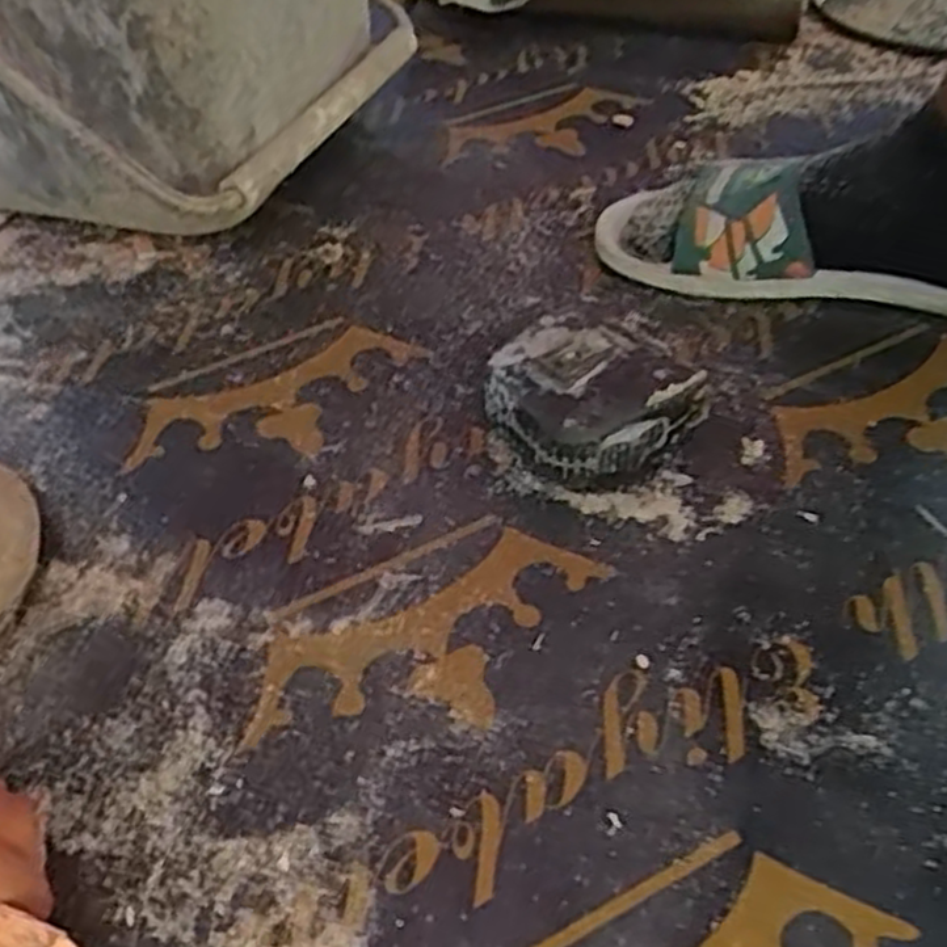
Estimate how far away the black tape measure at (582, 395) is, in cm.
49.6
